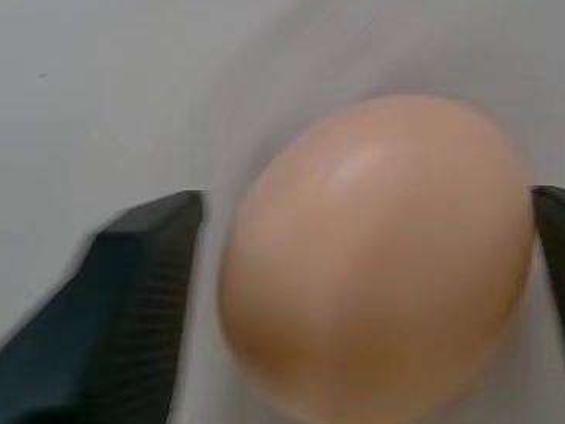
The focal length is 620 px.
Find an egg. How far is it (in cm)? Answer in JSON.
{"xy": [372, 272], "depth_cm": 7.6}
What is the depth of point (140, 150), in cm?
12.0
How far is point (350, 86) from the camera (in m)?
0.122
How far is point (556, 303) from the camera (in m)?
0.091
